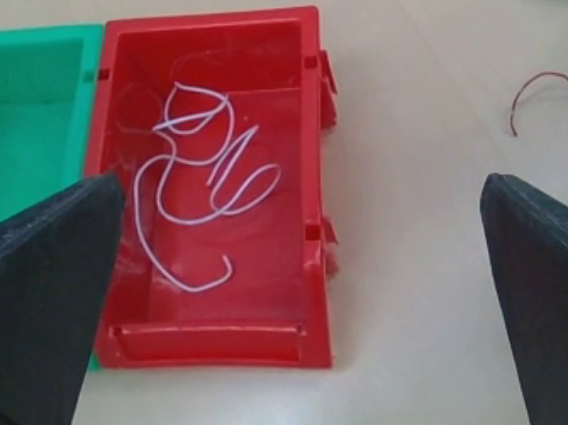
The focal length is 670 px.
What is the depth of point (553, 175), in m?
0.379
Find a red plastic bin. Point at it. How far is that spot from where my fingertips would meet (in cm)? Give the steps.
Where the fingertips would meet: at (300, 188), depth: about 14.9 cm
Red plastic bin: at (275, 77), depth: about 39.9 cm
Ahead = object depth - fingertip depth = 39.9 - 14.9 = 25.0 cm
Right of the fingertips: about -2.5 cm
Down from the fingertips: about -4.0 cm
Straight-line distance = sqrt(ahead^2 + right^2 + down^2) = sqrt(25.0^2 + (-2.5)^2 + (-4.0)^2) = 25.4 cm
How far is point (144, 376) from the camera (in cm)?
36.1
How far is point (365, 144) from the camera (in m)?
0.401
